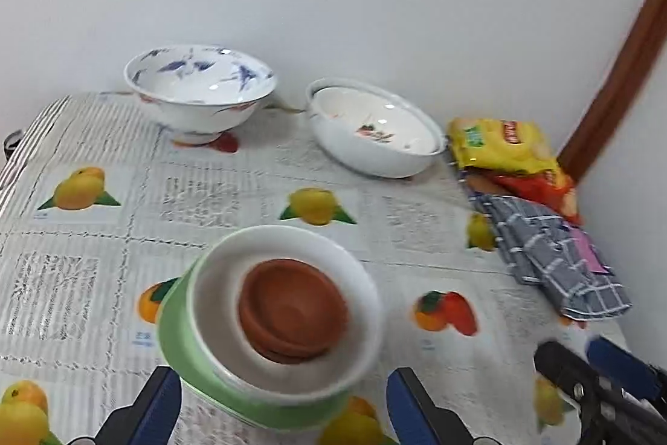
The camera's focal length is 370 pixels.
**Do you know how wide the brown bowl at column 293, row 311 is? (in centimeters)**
Probably around 7.4 centimeters.

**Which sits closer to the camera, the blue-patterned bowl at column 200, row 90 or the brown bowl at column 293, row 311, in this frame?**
The brown bowl, it seems.

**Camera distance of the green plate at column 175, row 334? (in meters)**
0.234 meters.

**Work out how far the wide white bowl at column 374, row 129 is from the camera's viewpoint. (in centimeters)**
Around 51.9 centimeters.

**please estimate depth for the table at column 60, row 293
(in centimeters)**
That's 26.5 centimeters.

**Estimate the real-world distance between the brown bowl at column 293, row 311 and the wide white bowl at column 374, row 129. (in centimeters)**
~38.9 centimeters

